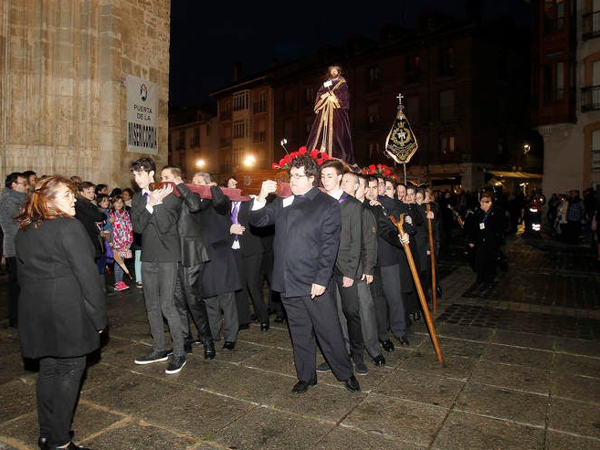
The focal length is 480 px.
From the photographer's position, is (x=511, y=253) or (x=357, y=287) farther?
(x=511, y=253)

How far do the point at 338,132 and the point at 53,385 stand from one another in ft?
20.8

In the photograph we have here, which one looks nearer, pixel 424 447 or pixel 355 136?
pixel 424 447

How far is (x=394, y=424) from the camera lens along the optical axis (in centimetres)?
360

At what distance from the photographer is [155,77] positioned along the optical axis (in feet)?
37.4

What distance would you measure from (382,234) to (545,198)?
79.6ft

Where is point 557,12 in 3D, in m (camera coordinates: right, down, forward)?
(13.77, -11.38, 25.67)

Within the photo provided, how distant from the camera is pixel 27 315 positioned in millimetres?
3108

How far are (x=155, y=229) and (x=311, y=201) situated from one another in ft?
5.27

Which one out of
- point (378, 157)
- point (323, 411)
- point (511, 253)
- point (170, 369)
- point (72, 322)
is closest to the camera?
point (72, 322)

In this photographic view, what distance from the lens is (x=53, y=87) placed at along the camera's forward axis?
10.1m

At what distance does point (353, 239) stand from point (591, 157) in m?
25.3

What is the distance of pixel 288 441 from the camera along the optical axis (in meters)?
3.36

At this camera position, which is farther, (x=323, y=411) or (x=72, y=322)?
(x=323, y=411)

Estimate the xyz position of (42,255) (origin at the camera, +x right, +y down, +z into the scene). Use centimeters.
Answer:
(-162, 19, 305)

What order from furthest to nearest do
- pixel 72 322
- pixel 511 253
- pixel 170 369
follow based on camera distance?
pixel 511 253 > pixel 170 369 > pixel 72 322

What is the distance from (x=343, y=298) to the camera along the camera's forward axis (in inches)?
185

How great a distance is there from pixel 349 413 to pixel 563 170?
2621cm

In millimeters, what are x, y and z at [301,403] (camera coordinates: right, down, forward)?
(15, 1472, 3960)

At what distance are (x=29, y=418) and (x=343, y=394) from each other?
2496 millimetres

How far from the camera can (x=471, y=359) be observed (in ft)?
16.6

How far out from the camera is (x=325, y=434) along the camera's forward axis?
3.47 metres

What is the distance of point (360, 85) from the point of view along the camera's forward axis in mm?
37637
